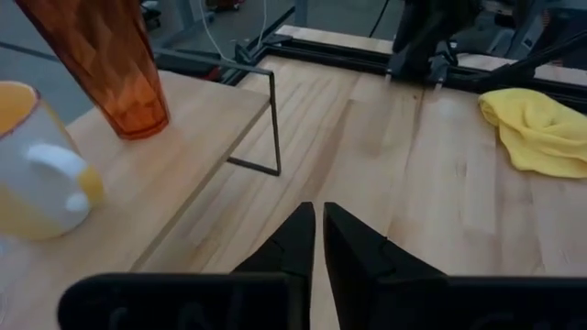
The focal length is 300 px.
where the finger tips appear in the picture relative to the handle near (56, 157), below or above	Below
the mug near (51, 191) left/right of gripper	Left
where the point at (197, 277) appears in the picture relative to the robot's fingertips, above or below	Below
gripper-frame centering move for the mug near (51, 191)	Left by 18 centimetres; down by 3 centimetres
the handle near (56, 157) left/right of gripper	Left
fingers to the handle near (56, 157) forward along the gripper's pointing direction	8 centimetres
